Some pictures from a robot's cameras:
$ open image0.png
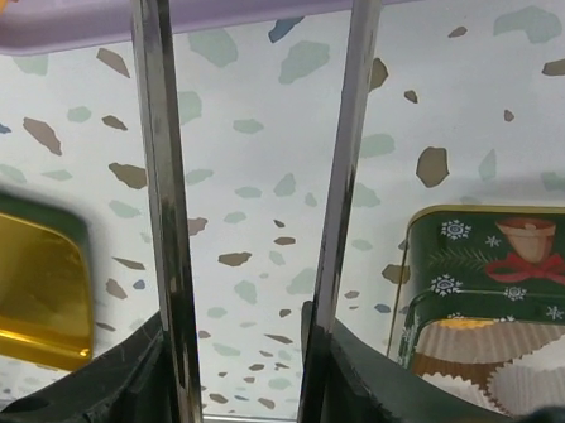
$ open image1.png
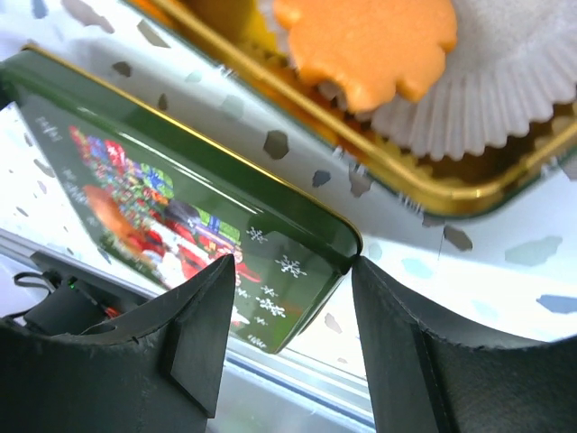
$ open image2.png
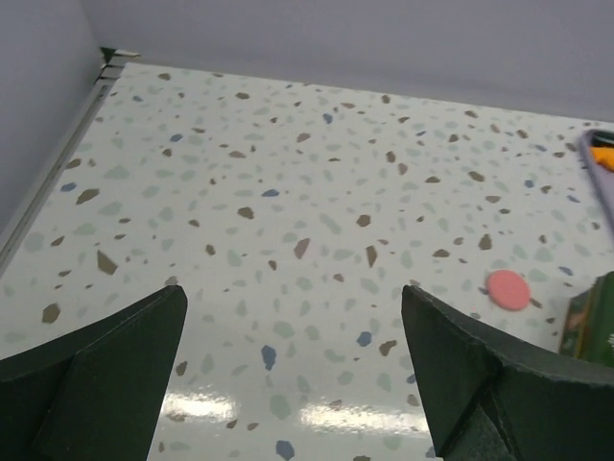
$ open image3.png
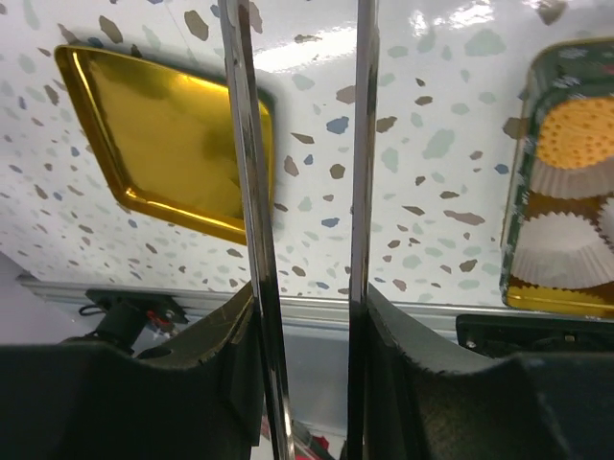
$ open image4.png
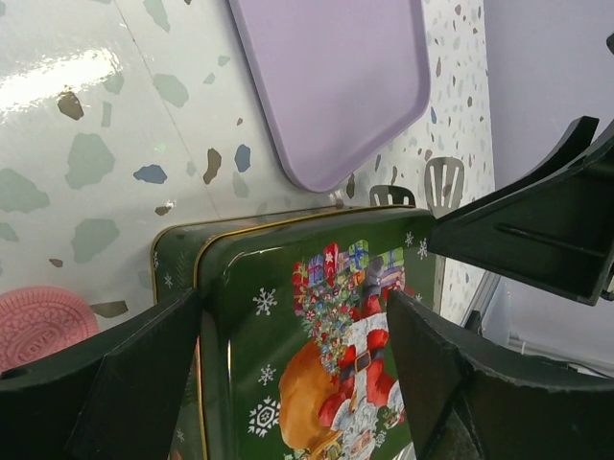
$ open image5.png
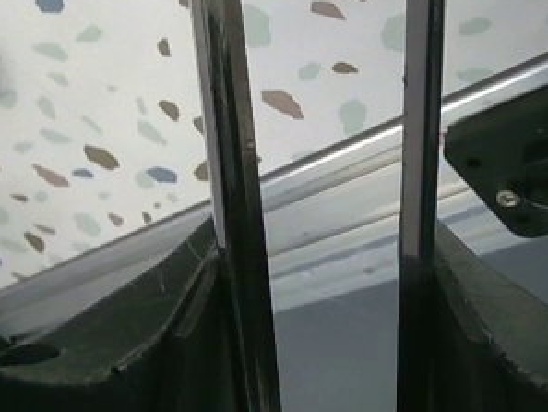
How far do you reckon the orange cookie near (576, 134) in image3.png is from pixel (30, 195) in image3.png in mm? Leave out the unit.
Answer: 570
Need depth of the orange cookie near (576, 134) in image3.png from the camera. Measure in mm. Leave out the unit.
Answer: 207
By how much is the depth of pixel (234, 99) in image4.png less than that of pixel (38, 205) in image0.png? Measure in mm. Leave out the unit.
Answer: 35
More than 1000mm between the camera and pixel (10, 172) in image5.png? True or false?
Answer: false
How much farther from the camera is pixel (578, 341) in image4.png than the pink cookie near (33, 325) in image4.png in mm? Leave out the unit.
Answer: 621
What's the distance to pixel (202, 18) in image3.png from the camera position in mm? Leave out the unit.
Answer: 239
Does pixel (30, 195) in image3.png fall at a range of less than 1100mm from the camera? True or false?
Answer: true
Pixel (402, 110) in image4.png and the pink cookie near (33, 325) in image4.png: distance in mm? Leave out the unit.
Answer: 321
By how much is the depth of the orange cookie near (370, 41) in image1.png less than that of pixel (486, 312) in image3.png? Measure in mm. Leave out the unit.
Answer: 298
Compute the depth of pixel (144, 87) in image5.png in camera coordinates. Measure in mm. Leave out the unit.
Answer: 324
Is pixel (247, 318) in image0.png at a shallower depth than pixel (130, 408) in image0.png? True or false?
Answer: false
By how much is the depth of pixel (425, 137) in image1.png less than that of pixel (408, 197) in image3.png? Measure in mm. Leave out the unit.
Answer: 210
